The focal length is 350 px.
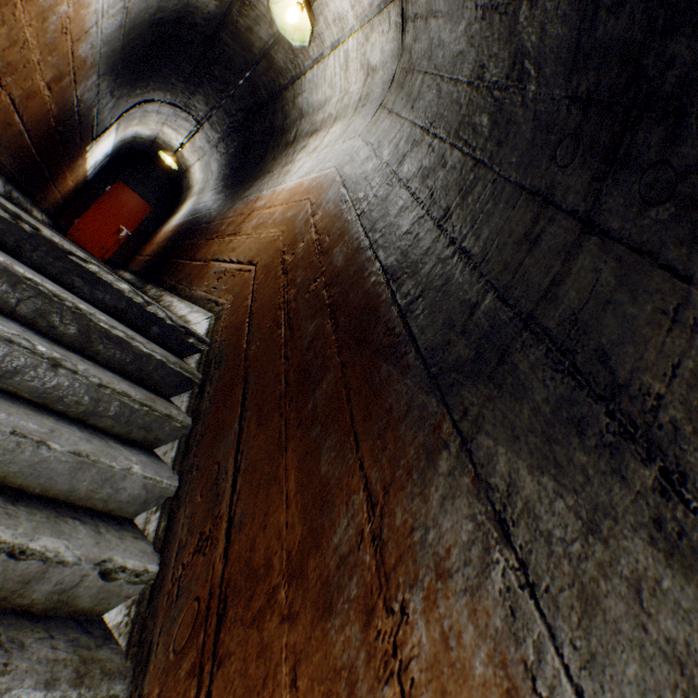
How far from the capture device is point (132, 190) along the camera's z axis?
9750 millimetres

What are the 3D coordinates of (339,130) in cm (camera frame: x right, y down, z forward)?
(-8, -196, 312)

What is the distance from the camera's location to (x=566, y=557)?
1.89 feet

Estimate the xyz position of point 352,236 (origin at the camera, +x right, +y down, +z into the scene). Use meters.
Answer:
(0.02, -0.57, 1.77)

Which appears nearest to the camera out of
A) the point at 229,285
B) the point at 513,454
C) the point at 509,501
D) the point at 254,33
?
the point at 509,501

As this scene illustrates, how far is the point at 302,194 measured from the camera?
275cm

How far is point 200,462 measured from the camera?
4.72ft

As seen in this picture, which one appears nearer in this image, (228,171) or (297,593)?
(297,593)

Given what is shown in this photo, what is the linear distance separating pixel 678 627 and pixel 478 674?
0.29 meters

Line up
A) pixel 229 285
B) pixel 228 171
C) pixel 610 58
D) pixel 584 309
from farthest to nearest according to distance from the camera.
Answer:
pixel 228 171
pixel 229 285
pixel 610 58
pixel 584 309

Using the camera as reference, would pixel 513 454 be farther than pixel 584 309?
No

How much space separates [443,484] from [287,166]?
3799 mm

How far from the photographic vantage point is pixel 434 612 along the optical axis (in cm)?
65

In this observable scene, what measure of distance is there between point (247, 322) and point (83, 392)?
32.6 inches

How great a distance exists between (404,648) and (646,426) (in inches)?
23.3

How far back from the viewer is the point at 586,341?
2.48ft

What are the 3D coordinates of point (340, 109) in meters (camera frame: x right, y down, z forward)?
(-0.08, -2.28, 3.32)

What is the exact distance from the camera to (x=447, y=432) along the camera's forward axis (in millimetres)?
835

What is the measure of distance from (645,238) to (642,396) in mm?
385

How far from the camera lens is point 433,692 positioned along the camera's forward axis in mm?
584

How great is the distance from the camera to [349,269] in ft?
5.21

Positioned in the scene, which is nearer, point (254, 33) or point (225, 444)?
point (225, 444)

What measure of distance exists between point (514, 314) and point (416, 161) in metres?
1.25
